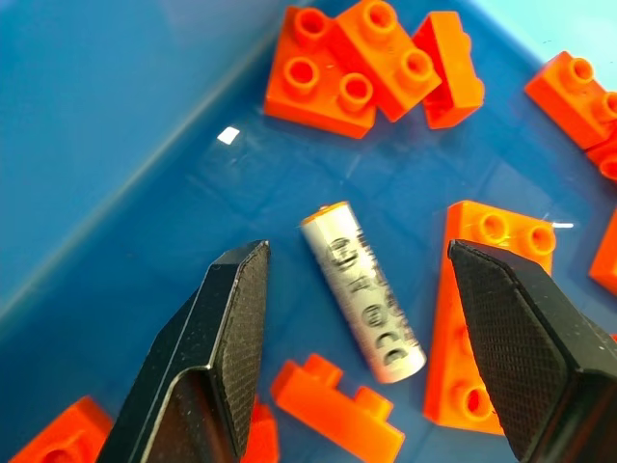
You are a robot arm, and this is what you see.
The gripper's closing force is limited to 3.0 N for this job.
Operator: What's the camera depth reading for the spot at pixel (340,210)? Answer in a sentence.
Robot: The distance from the camera to the spot at pixel (340,210) is 10.4 centimeters.
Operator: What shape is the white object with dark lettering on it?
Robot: It is a slim cylinder.
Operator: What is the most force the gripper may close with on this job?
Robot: 3.0 N
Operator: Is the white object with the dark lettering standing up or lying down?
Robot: Lying down
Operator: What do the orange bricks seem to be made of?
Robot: They seem to be made of plastic.
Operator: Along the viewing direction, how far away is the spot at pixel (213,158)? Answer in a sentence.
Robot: The camera depth at the spot at pixel (213,158) is 11.0 centimeters.
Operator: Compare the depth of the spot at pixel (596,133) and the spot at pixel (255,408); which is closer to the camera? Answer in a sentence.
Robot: In the depth comparison of the spot at pixel (596,133) and the spot at pixel (255,408), the closer one is the spot at pixel (255,408).
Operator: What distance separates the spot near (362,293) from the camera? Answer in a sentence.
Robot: In this image, the depth of the spot near (362,293) is roughly 10.2 centimeters.
